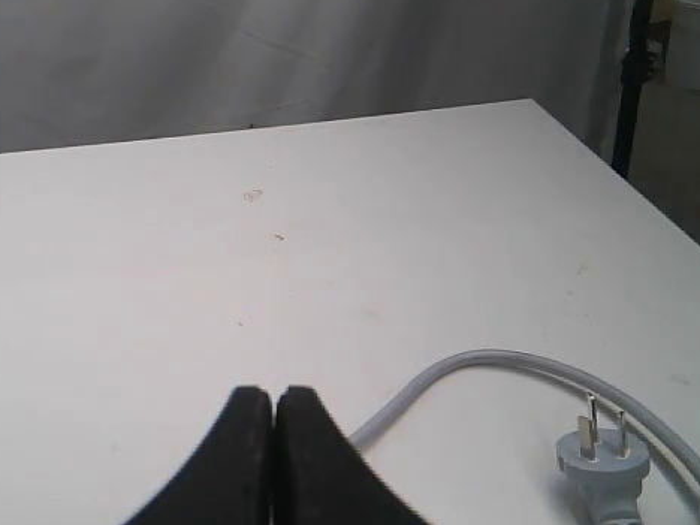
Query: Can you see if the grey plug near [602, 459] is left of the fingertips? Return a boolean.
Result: False
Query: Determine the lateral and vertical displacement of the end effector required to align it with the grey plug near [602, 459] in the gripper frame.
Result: Shift 13.5 cm to the right and 10.2 cm down.
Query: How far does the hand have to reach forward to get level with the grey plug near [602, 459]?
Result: 15.0 cm along the approach axis.
